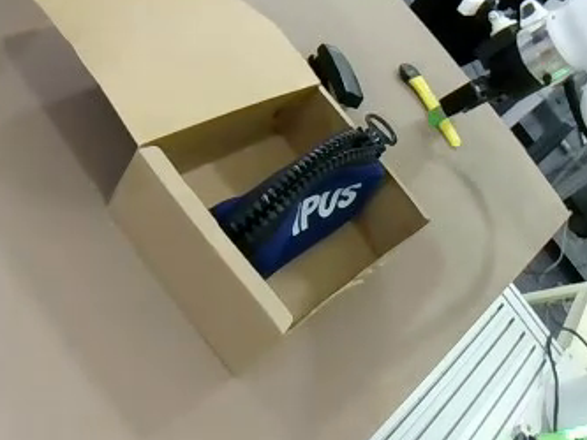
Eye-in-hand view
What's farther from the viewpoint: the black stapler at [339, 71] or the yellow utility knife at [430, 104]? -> My answer is the yellow utility knife.
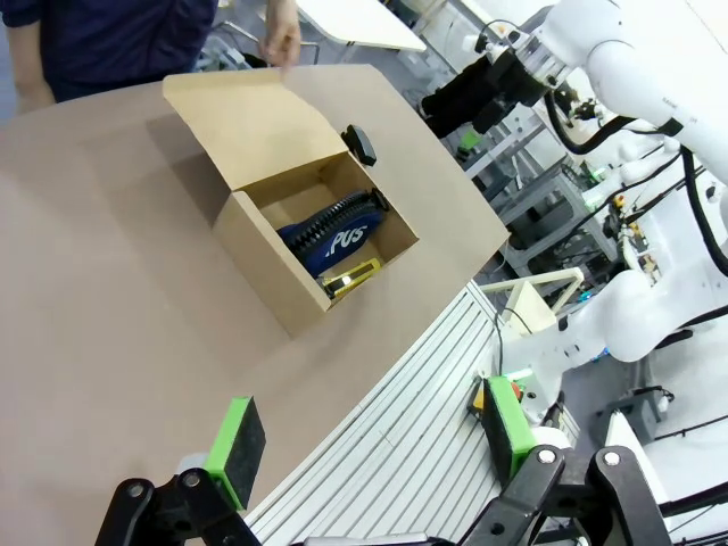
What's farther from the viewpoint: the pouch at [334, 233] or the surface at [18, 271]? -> My answer is the pouch at [334, 233].
